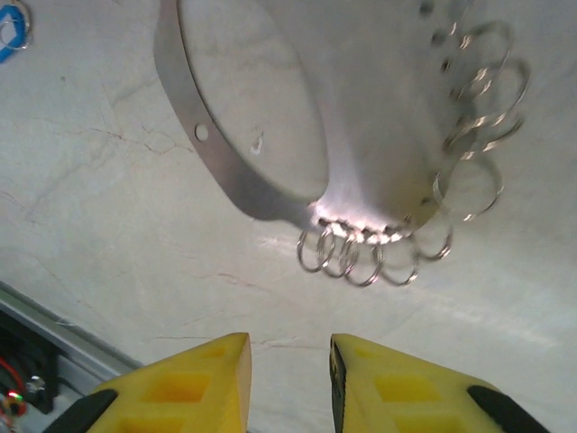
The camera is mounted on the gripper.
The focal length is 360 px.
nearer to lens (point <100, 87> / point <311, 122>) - Point <311, 122>
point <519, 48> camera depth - 11.3 cm
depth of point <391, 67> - 13.1 cm
